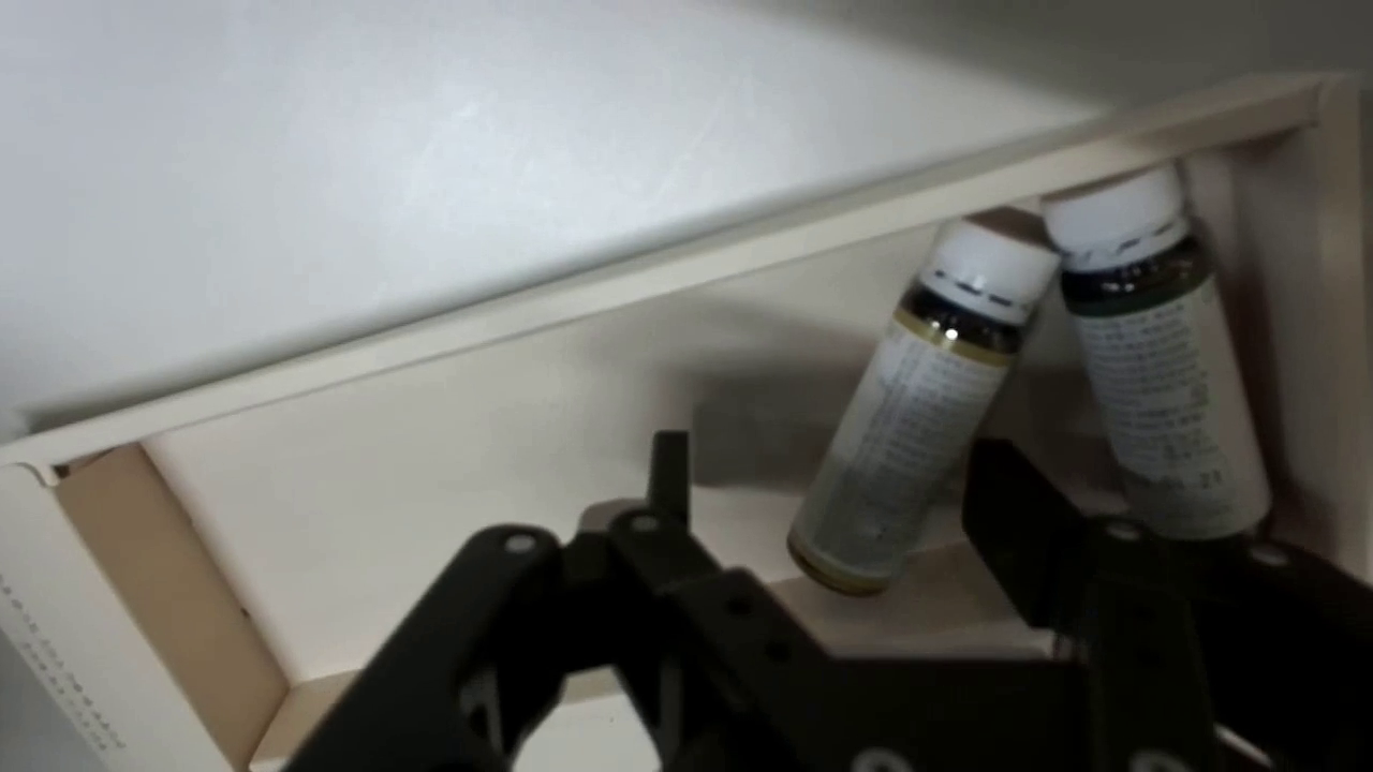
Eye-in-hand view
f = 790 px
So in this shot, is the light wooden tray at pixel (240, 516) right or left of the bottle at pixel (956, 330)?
Left

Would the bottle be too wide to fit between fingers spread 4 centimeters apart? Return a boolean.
False

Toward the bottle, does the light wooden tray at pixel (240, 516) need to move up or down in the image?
Up

